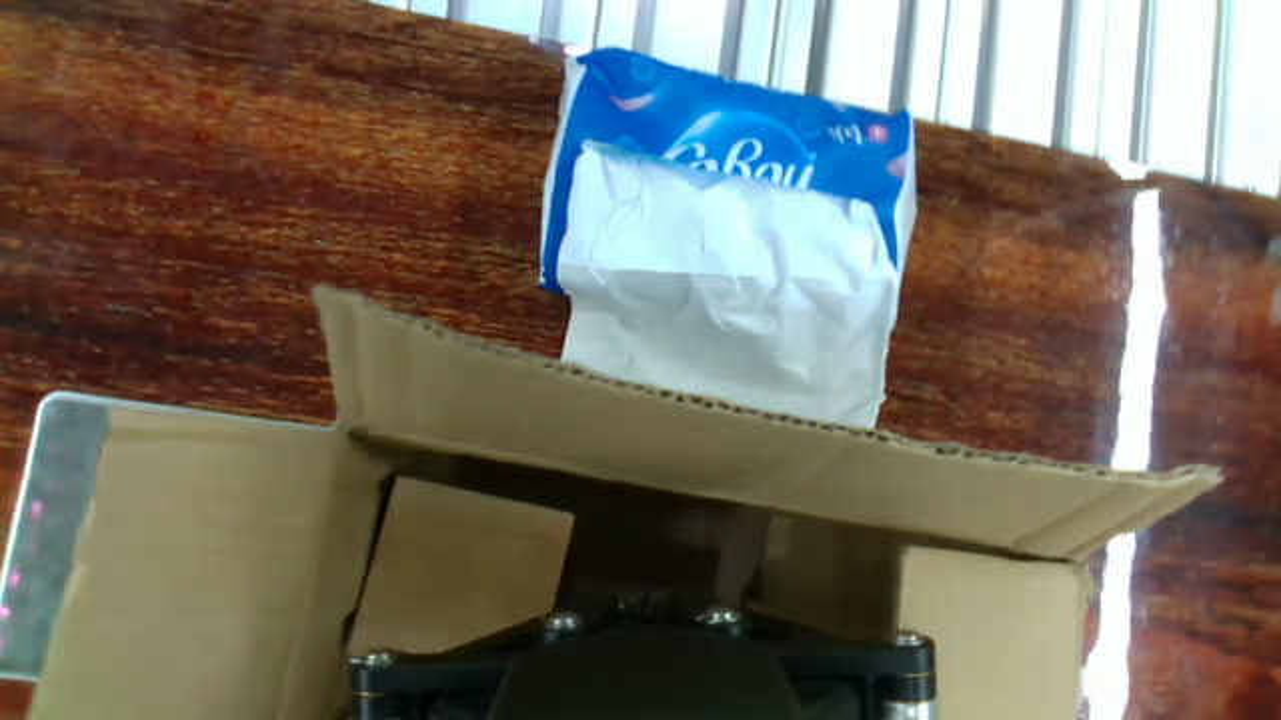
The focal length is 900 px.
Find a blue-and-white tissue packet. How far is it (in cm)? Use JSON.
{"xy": [731, 187], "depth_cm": 34.8}
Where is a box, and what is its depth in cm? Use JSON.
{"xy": [931, 539], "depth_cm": 25.0}
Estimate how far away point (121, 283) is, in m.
0.362
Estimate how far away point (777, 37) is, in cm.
41.3
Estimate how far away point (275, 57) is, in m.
0.379
